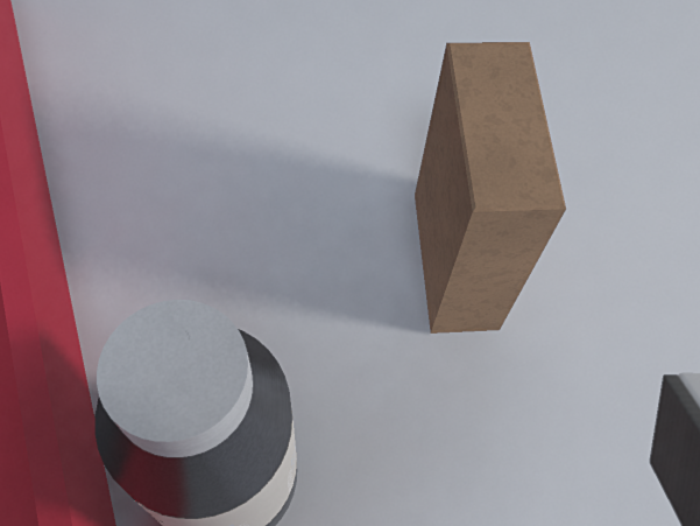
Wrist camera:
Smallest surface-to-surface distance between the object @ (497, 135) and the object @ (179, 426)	2.4 in
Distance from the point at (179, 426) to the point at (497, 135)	4.4 in
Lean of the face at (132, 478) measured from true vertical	26 deg
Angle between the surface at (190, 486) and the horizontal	64 deg
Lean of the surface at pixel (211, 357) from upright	90 deg
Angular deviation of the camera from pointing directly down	27 deg
